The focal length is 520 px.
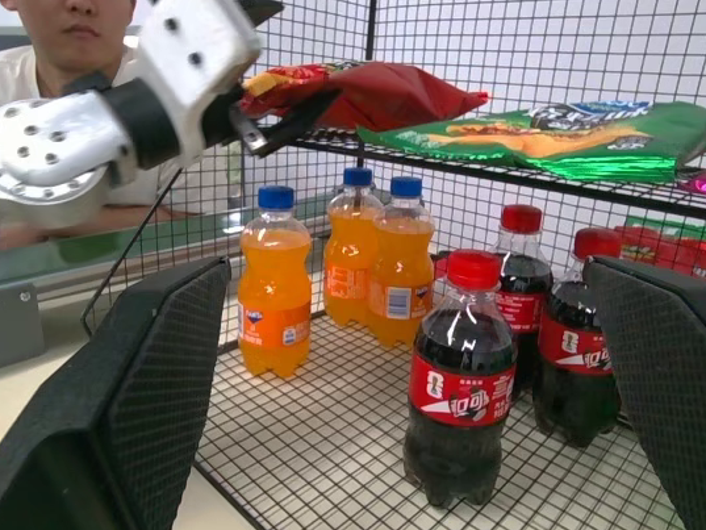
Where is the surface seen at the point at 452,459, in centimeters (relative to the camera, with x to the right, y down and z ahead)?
(6.1, 11.8, 31.7)

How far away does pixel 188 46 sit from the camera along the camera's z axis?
0.764ft

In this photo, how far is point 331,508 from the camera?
1.064 ft

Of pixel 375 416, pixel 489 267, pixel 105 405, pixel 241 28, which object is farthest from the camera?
pixel 375 416

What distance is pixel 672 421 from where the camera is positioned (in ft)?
0.244

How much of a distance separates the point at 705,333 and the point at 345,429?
13.90 inches

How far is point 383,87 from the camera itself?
0.314m

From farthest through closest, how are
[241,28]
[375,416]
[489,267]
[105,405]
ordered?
[375,416] → [489,267] → [241,28] → [105,405]

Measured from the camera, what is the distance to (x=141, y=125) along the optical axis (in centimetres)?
25.1

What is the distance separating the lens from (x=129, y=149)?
253 millimetres

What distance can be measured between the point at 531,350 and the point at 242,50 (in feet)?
1.024

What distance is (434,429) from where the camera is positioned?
0.319m

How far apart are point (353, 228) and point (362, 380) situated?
151 millimetres

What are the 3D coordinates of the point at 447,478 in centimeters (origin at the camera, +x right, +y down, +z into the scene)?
(5.8, 13.0, 31.8)

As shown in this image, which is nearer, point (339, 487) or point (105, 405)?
point (105, 405)

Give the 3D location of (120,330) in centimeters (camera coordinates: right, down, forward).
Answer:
(-3.1, 0.9, 6.9)

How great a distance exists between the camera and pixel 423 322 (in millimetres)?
322

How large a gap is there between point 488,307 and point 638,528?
16.2 centimetres

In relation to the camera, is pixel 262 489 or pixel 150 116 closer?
pixel 150 116

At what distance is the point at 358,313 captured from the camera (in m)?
0.536

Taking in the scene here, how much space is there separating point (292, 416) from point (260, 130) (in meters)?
0.229

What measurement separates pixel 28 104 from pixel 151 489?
0.788ft

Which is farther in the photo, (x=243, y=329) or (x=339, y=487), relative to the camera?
(x=243, y=329)
